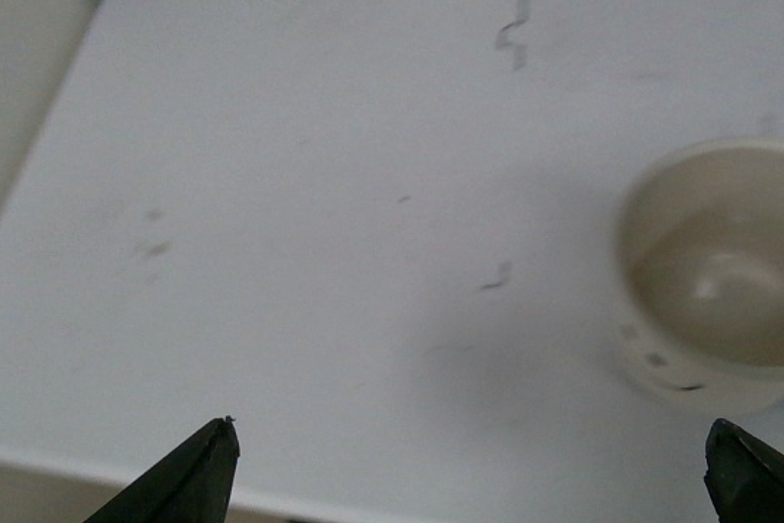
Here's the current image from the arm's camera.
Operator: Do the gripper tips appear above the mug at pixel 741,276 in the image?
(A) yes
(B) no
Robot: B
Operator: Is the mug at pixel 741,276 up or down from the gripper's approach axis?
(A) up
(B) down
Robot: B
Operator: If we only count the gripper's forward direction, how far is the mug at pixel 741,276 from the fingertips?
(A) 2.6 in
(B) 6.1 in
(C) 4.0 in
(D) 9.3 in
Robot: B
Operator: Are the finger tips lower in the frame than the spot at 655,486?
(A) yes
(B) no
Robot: B
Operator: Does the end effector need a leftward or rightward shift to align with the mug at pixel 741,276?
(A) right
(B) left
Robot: A
